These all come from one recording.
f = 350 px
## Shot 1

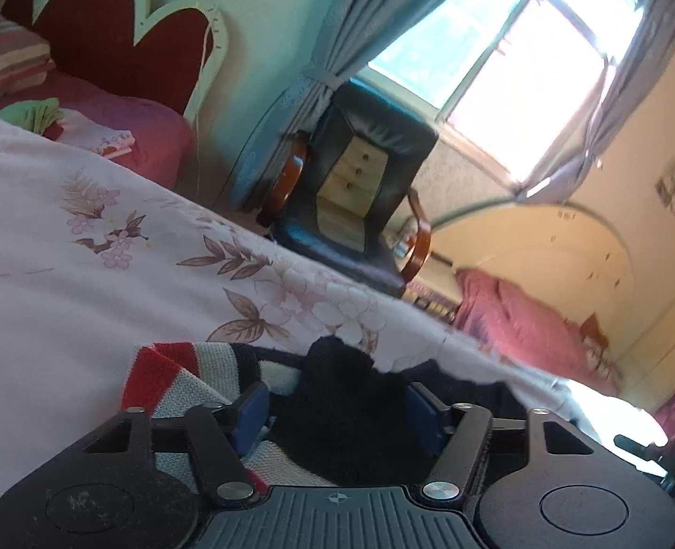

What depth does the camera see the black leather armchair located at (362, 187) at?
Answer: 1.39 m
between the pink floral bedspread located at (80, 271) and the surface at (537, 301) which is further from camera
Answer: the surface at (537, 301)
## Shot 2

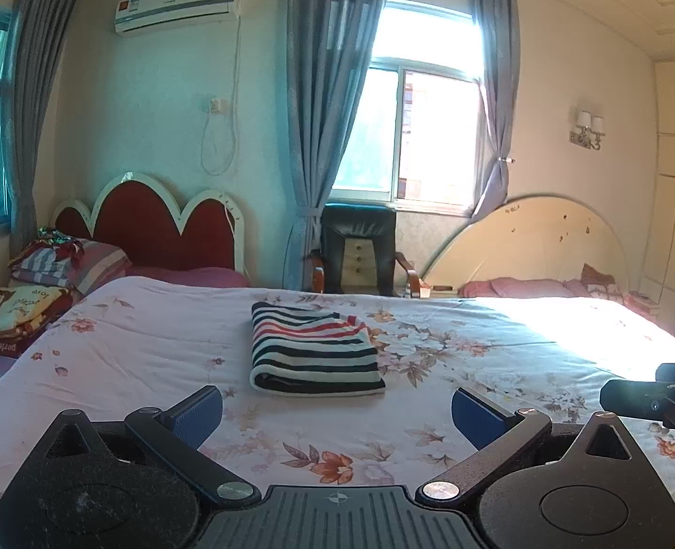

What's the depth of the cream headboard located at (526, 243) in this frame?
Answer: 2.27 m
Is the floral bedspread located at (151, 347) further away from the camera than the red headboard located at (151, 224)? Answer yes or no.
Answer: no
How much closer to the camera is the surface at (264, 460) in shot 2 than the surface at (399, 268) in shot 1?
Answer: 0.93 m
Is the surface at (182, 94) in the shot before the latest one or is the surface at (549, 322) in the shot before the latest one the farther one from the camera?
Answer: the surface at (549, 322) in the shot before the latest one
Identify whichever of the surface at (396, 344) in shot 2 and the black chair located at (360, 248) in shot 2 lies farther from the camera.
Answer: the black chair located at (360, 248) in shot 2
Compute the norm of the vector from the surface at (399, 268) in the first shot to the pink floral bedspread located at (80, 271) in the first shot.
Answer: 1.22 m
